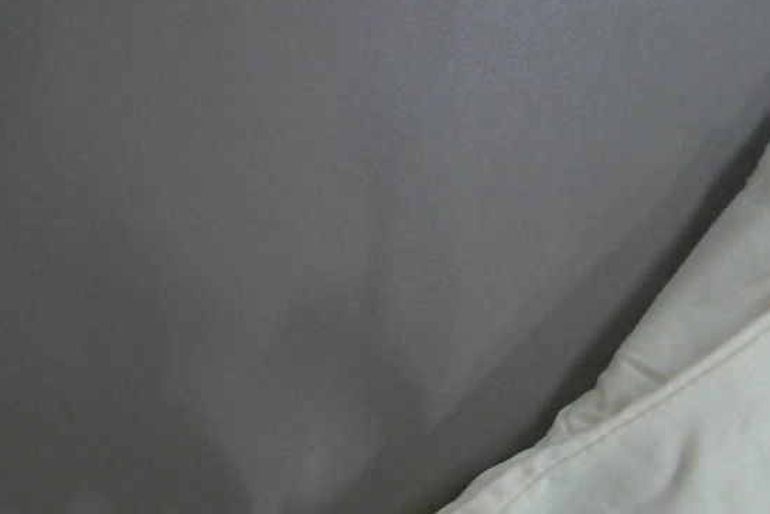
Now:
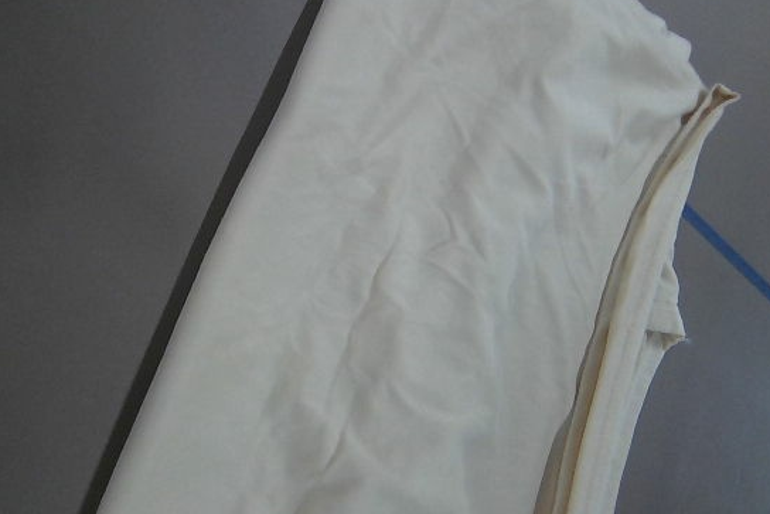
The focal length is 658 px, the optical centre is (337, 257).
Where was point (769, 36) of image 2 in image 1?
out of view
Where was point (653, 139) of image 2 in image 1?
out of view
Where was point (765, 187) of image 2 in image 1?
out of view
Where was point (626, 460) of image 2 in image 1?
out of view
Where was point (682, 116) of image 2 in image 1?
out of view
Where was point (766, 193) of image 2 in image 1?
out of view
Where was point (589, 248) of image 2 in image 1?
out of view
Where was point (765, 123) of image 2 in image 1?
out of view
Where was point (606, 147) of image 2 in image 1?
out of view
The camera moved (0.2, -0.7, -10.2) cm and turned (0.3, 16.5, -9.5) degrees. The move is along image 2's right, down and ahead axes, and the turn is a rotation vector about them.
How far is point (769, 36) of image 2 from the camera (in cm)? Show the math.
Match in image 1: out of view, so can't triangulate
Depth: about 47.9 cm
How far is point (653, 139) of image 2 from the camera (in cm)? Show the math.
Match in image 1: out of view, so can't triangulate
Depth: about 40.4 cm
